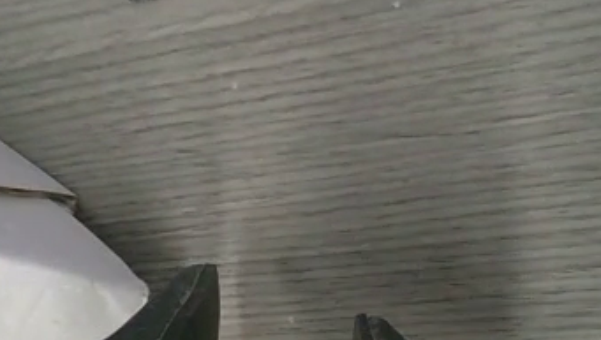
distance camera to pixel <157, 240>	17.6 cm
pixel <2, 85> vs pixel <566, 101> closest	pixel <566, 101>
pixel <506, 104> z distance from camera	15.4 cm
depth at pixel <48, 314>	14.5 cm
3D distance between pixel <48, 314> and pixel <2, 85>	7.3 cm
pixel <480, 171> depth (from camera)	15.4 cm
